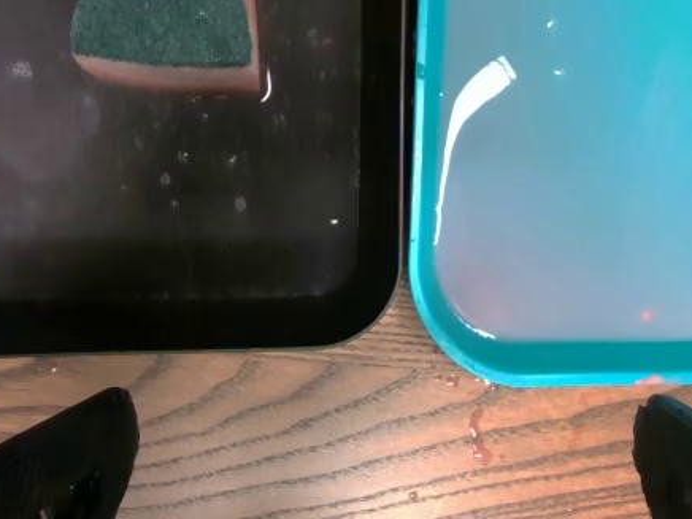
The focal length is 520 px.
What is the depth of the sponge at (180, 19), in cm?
14.4
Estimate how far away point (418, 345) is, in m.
0.20
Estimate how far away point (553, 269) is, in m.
0.20
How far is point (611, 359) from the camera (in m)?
0.20
